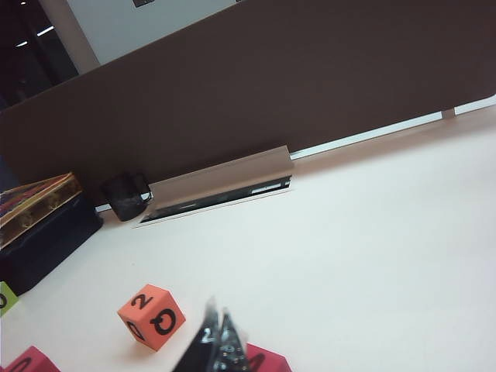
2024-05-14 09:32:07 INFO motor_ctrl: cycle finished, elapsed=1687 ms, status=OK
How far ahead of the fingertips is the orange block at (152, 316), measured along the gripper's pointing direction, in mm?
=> 217 mm
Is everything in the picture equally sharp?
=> No, the dark pointed shape at the bottom centre is blurry, while the cube near it is much clearer.
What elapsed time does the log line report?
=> 1687 ms
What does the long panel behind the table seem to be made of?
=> It seems to be a smooth, rigid board, though the exact material isn't clear.
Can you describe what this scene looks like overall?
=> A tilted view shows a white tabletop with a dark brown panel running along the back. An orange cube with dark markings sits towards the lower left, with parts of red and green blocks at the edges of the view. Further back on the left are a dark box-like object, a small black object and a flat brownish item with a black strip.
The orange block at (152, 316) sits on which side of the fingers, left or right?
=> left
